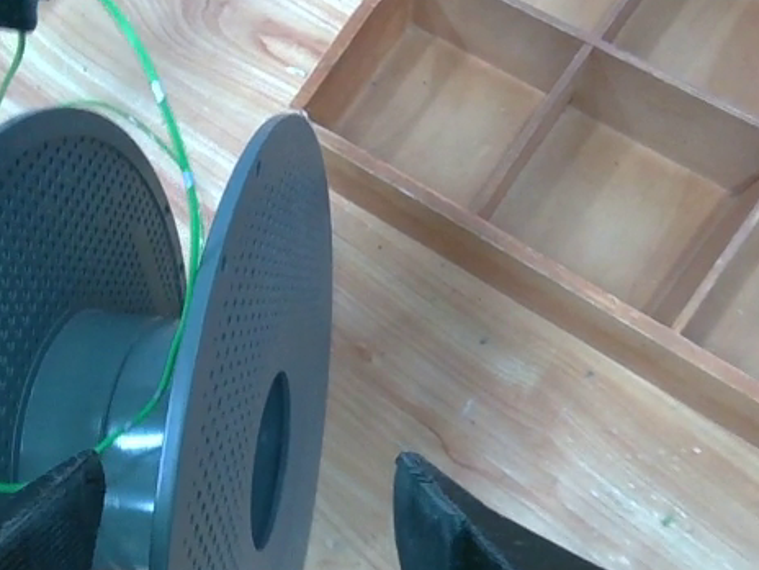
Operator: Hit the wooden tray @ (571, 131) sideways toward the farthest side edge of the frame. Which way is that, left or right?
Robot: Left
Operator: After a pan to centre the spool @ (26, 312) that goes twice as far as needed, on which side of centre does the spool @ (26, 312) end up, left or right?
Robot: Right
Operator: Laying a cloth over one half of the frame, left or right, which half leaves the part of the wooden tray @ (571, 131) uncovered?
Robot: Left
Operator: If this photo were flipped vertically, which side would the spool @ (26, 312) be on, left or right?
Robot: Left
